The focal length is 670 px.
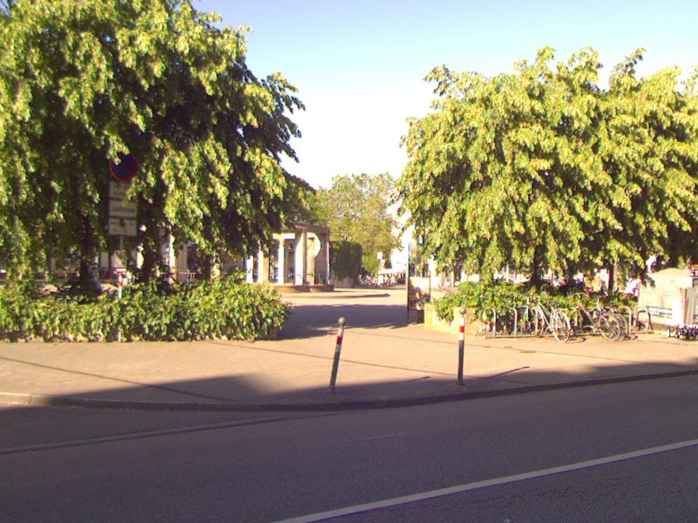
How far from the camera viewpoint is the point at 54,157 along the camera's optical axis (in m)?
12.5

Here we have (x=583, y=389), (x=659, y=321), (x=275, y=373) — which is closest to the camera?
(x=583, y=389)

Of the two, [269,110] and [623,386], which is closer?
[623,386]

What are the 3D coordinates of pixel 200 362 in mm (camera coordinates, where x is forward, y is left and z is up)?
(10586, 2315, -1522)

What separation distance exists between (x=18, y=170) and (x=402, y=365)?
7431 millimetres

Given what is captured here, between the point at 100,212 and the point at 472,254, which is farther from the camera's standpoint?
the point at 472,254

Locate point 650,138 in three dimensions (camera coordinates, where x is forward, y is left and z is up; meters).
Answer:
(17.42, -7.93, 3.11)

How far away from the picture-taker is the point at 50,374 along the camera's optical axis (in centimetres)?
935

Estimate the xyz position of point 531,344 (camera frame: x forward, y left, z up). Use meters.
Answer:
(13.77, -3.76, -1.64)

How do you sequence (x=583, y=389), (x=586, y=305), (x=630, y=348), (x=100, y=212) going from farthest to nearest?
(x=586, y=305)
(x=100, y=212)
(x=630, y=348)
(x=583, y=389)

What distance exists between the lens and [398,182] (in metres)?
17.7

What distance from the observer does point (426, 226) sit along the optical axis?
17.3 m

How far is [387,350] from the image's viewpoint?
12419mm

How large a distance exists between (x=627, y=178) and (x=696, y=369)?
6553 millimetres

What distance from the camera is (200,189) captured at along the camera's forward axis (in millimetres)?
13346

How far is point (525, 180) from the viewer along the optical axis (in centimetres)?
1585

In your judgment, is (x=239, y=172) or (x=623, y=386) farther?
(x=239, y=172)

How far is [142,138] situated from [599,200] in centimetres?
1060

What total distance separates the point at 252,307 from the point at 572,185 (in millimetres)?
8400

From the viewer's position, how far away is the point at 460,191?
54.7ft

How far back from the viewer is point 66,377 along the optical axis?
9113mm

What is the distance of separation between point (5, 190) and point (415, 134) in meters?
10.1

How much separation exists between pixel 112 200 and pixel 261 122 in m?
3.52
